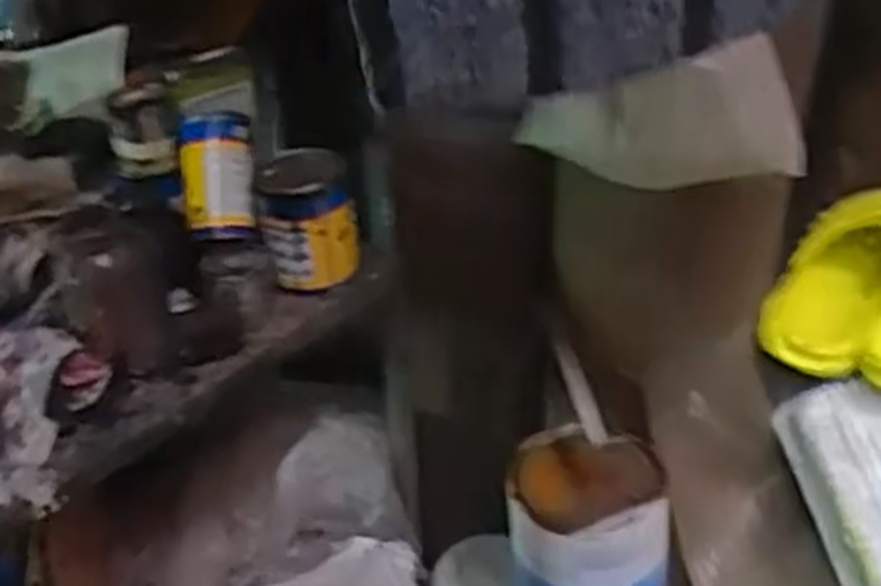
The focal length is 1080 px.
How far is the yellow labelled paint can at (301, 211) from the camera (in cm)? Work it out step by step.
Edge pixels: (306, 147), (306, 292)
Physical size: about 15.9 cm
Apparent size = 292 - 147 = 145 px
Depth = focal length * physical size / apparent size = 1080 * 15.9 / 145 = 118.4 cm
